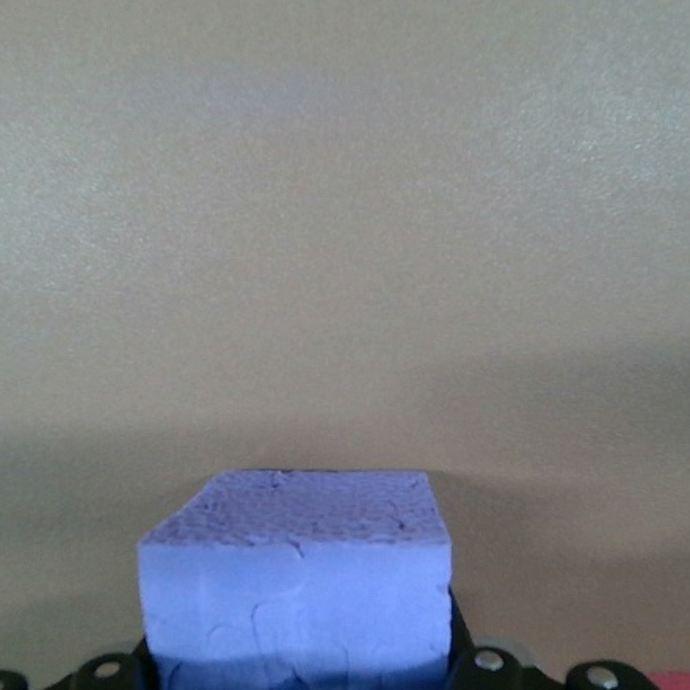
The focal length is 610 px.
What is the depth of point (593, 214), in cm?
16.5
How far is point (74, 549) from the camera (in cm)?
18.3
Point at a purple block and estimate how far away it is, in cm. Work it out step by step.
Pixel: (295, 588)
Endpoints: (143, 611), (449, 611)
Span in the image = 449 - 143 = 306 px
True span: about 5.8 cm
Depth = focal length * true span / span in the image = 610 * 5.8 / 306 = 11.6 cm
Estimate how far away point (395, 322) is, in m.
0.171
